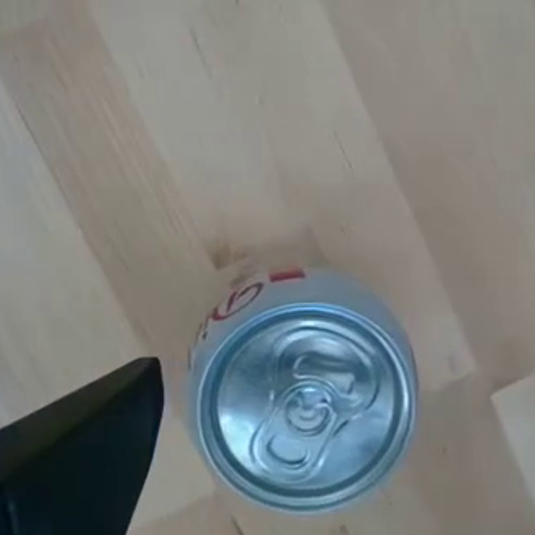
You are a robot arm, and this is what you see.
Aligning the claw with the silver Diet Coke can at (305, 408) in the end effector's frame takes 1.3cm to the left and 2.8cm down.
